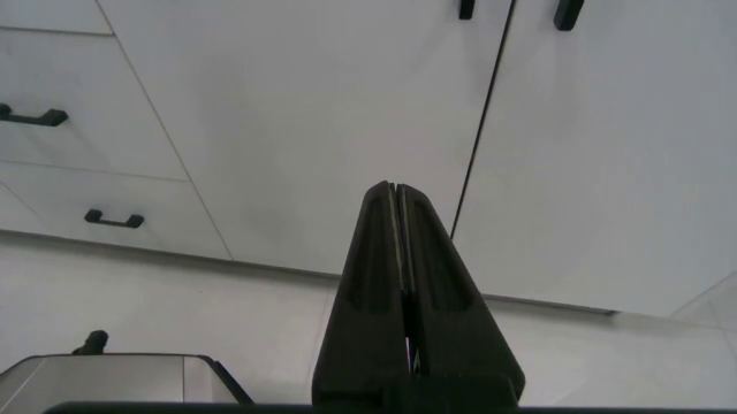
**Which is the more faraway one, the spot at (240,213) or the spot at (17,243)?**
spot at (17,243)

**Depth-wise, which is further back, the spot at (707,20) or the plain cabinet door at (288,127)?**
plain cabinet door at (288,127)

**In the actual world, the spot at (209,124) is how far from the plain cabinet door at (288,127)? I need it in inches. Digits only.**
3.8

